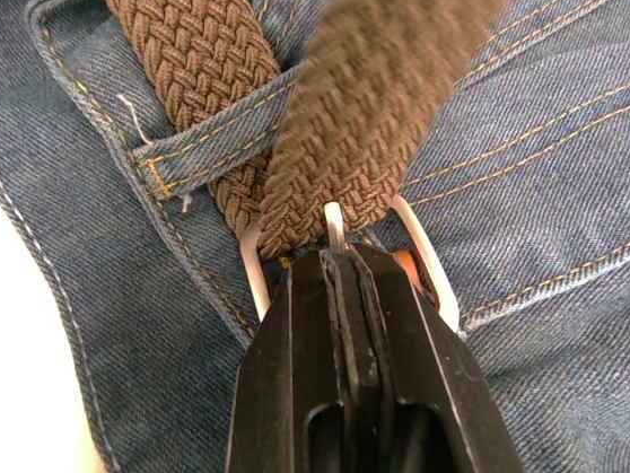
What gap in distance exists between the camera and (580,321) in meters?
0.102

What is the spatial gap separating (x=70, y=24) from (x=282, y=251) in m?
0.080

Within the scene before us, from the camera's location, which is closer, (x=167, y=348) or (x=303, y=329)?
(x=303, y=329)

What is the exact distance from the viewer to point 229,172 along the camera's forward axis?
4.02 inches

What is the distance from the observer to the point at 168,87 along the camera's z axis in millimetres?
100

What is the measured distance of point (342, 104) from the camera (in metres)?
0.071

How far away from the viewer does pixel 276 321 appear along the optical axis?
0.218ft

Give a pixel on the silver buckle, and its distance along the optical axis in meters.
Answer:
(427,265), 0.093 meters

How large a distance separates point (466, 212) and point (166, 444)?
0.088 m

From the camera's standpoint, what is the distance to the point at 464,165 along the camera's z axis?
0.376ft

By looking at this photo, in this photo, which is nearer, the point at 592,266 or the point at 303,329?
the point at 303,329

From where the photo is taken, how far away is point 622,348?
100mm

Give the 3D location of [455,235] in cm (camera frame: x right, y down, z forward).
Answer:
(3.4, 0.0, 10.8)

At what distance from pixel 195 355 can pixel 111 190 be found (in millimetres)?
46

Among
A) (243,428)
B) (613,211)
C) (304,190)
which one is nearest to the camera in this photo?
(243,428)

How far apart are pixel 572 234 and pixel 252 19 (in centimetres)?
9.2

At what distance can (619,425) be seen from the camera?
0.316ft

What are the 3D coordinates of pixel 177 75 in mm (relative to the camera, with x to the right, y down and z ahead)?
(-31, -37, 100)
